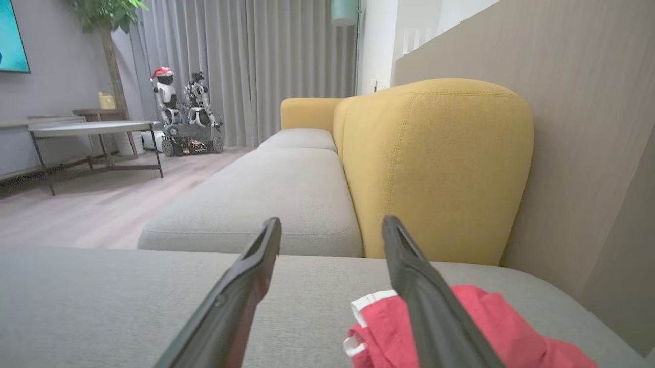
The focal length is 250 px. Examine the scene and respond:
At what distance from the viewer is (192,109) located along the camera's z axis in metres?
3.11

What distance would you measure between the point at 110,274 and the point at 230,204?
33.5 cm

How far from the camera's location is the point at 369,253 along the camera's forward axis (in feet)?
2.04

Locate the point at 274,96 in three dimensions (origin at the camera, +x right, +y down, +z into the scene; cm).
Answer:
(-74.3, -149.5, 349.2)

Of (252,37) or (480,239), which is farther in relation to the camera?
(252,37)

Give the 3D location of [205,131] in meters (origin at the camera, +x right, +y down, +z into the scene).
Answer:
(-1.539, -0.925, 3.163)

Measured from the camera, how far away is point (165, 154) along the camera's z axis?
3.00m

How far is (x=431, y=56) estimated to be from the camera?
3.433 feet

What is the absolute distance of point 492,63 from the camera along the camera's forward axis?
2.139 ft

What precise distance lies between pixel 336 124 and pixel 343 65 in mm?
1827

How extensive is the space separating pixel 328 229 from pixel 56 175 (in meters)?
2.93

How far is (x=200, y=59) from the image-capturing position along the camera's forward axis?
328.9 cm

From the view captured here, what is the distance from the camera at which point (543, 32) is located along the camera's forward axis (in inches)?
19.15

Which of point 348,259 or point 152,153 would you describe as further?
point 152,153

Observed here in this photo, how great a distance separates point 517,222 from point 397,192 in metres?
0.29

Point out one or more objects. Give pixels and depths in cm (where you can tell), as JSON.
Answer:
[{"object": "garment", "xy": [481, 317]}, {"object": "beige wall panel", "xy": [563, 127], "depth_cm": 44.6}, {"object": "low table", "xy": [92, 130], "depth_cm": 167.6}]

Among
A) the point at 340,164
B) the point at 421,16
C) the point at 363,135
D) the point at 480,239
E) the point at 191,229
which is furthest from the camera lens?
the point at 421,16

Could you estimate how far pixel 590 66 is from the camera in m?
0.39
